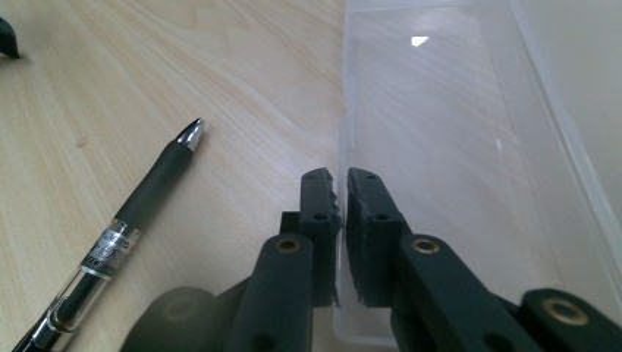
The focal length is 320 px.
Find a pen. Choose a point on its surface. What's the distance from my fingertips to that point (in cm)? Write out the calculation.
Where the fingertips would meet: pixel (335, 194), depth ≈ 11.2 cm
Pen: pixel (49, 335), depth ≈ 10.5 cm
Forward = object depth − fingertip depth = 10.5 − 11.2 = -0.7 cm
Right of the fingertips ≈ -9.6 cm
Down from the fingertips ≈ 4.6 cm
Straight-line distance = √(forward² + right² + down²) = √((-0.7)² + (-9.6)² + 4.6²) = 10.7 cm
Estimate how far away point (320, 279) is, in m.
0.078
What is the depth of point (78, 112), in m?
0.170
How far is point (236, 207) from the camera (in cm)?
12.7
